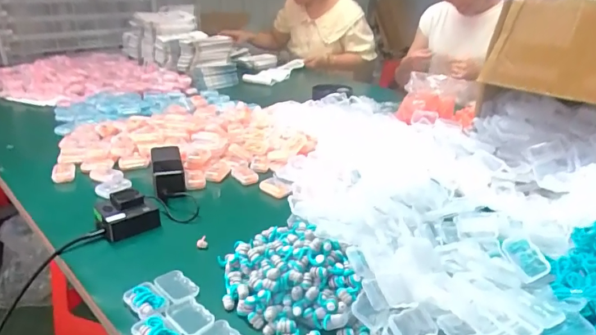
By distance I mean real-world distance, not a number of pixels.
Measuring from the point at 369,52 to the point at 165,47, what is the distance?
786 mm

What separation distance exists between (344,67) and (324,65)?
0.104 m

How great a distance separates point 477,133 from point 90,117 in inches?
38.50

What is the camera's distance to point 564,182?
631 millimetres

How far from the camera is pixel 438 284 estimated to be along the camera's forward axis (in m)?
0.461

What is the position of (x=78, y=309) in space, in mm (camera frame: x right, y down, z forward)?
(-639, 414, 1243)

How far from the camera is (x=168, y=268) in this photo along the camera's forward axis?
0.569 m

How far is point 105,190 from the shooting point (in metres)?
0.756

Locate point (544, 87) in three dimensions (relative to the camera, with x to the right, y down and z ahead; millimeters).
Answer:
(427, -138, 743)

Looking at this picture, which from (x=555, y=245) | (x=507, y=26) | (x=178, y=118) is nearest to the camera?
(x=555, y=245)

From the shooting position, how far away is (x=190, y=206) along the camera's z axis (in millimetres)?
721

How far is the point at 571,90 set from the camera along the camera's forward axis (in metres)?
0.717

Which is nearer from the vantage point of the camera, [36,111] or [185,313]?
[185,313]

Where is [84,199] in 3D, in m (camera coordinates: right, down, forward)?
(-0.377, 0.057, 0.753)

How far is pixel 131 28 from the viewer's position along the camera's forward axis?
1.777 m

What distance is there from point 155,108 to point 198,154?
1.381ft

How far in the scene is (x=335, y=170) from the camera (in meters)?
0.771

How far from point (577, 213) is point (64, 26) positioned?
2175 millimetres

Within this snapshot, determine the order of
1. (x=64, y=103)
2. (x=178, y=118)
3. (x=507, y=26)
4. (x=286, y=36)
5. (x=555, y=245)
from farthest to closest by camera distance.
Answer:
1. (x=286, y=36)
2. (x=64, y=103)
3. (x=178, y=118)
4. (x=507, y=26)
5. (x=555, y=245)

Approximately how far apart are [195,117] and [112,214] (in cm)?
42.5

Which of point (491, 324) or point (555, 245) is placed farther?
point (555, 245)

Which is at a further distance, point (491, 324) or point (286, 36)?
point (286, 36)

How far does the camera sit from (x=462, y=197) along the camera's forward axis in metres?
0.755
